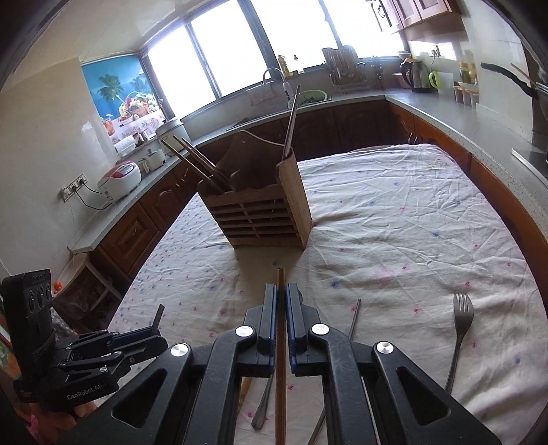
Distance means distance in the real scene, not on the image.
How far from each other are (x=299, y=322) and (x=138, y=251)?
3.925 ft

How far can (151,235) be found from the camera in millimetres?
1084

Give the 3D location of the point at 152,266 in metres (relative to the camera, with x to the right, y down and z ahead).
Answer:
(-0.303, 0.077, 0.441)

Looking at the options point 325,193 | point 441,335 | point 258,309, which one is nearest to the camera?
point 258,309

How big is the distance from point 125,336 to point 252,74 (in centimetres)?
224.1

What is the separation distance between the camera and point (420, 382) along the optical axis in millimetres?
43

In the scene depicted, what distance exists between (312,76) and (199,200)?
4.974 feet

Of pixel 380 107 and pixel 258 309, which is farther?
pixel 380 107

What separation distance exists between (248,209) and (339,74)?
1.567 meters

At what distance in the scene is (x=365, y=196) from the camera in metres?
0.370

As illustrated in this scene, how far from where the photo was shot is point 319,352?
7.0 centimetres

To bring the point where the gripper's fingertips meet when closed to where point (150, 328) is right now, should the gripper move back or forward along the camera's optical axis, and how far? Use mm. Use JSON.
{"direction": "forward", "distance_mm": 41}

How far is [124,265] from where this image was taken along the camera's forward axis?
88.5cm

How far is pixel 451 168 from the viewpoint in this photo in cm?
34.0

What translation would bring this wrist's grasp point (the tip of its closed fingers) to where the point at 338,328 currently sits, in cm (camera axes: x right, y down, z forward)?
(6.6, 6.7, 8.4)

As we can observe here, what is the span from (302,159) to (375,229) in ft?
3.998

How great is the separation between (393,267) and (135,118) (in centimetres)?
240.1

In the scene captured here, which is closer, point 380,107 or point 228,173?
point 228,173

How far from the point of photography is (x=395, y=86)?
3.790 ft

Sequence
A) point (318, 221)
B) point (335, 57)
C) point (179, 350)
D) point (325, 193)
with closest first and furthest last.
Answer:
1. point (179, 350)
2. point (318, 221)
3. point (325, 193)
4. point (335, 57)

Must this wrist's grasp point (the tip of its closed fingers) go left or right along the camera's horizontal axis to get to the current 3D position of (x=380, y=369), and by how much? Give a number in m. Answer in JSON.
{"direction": "right", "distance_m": 0.033}

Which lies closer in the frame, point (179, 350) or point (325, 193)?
point (179, 350)

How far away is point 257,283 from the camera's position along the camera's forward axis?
30.3cm

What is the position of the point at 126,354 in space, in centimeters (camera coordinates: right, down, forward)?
(-12.7, 9.9, 12.1)

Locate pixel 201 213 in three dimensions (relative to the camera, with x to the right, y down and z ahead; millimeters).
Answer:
(-213, -61, 554)

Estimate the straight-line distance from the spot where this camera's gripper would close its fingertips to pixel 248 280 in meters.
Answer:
0.193

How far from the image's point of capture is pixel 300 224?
0.312 meters
